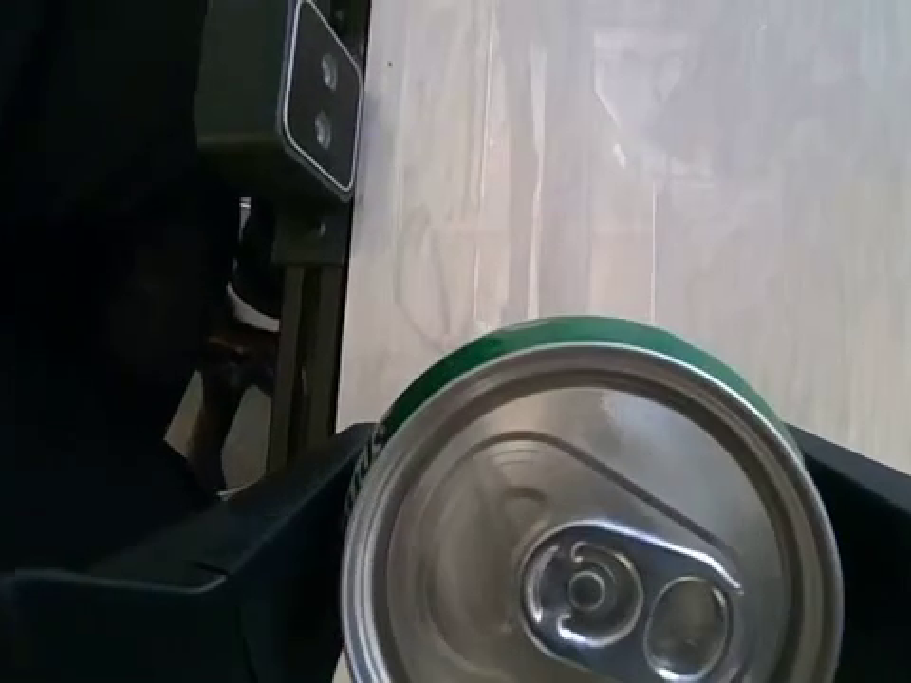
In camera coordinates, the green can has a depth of 7.1 cm.
